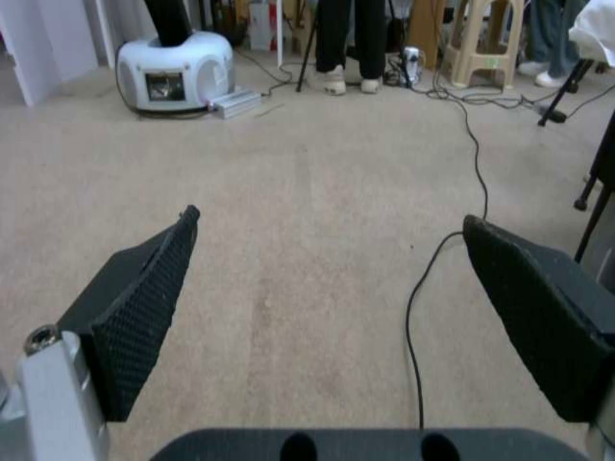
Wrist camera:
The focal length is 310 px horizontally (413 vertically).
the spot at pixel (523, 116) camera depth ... 1.52 m.
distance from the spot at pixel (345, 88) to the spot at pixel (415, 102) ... 0.40 m.
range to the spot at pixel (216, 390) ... 0.53 m.
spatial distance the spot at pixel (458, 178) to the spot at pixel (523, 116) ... 0.76 m.
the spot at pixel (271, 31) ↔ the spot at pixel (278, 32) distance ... 0.42 m.
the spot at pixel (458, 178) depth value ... 1.07 m.
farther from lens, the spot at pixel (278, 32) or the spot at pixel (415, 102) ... The spot at pixel (278, 32).
